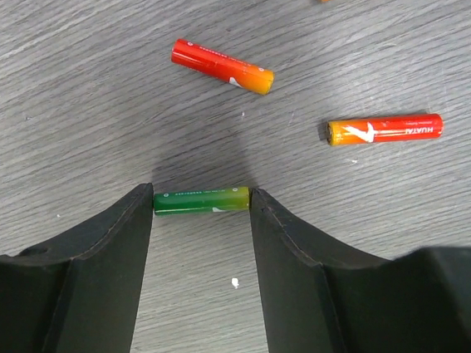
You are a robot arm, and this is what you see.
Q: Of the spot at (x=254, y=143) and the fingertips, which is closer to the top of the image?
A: the spot at (x=254, y=143)
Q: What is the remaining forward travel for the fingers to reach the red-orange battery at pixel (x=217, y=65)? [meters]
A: 0.031
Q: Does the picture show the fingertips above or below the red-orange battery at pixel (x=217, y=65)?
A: below
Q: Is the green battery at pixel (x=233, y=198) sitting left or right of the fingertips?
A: right
